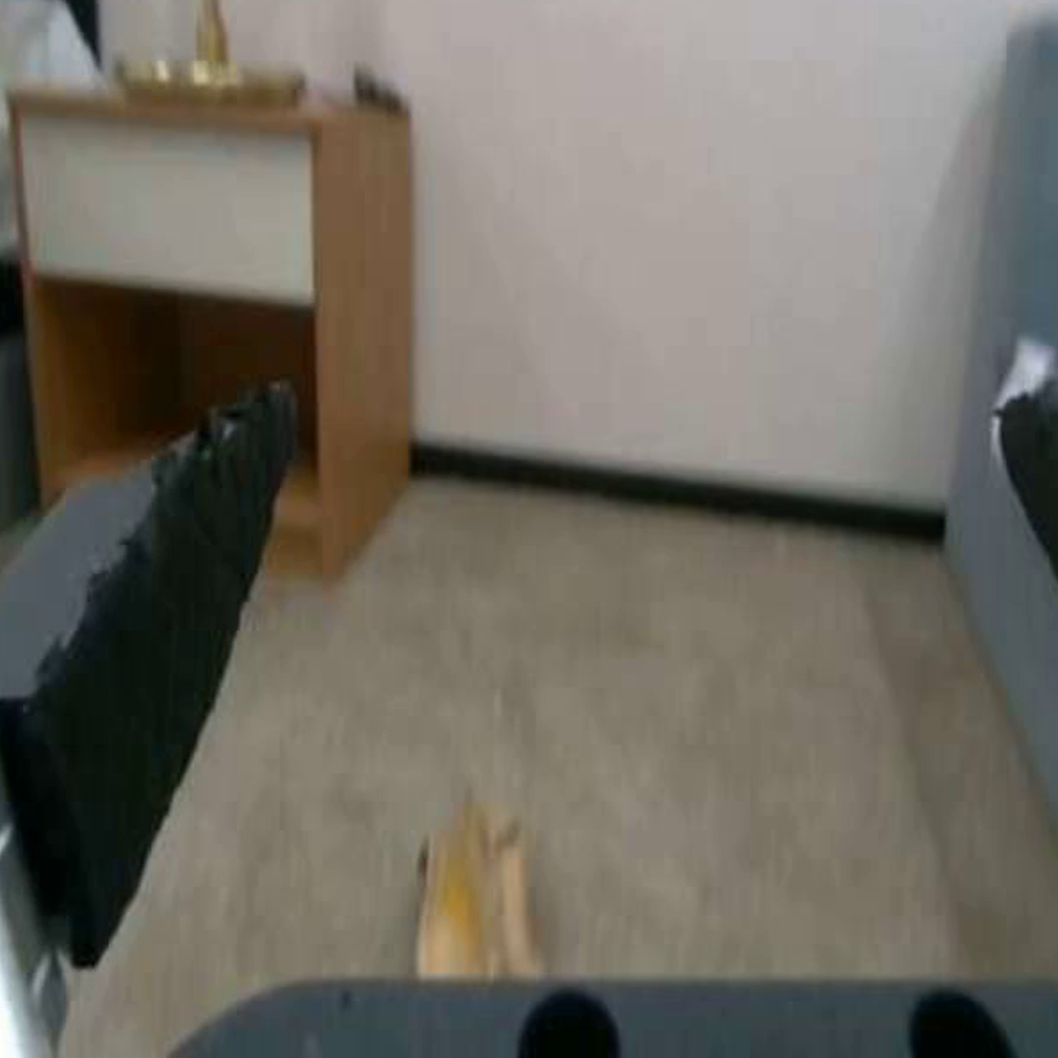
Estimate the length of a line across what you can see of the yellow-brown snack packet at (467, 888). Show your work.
True size ≈ 8.1 cm
Opposite edges: (423, 888), (529, 888)
Apparent size = 529 - 423 = 106 px
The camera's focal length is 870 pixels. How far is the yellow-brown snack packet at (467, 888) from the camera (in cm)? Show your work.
Depth = focal length * true size / apparent size = 870 * 8.1 / 106 = 66.5 cm
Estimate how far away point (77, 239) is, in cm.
103.4
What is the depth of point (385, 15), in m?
1.286
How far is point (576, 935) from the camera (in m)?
0.683
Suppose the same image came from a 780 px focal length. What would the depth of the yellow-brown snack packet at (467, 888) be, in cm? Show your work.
Depth = focal length * true size / apparent size = 780 * 8.1 / 106 = 59.6 cm
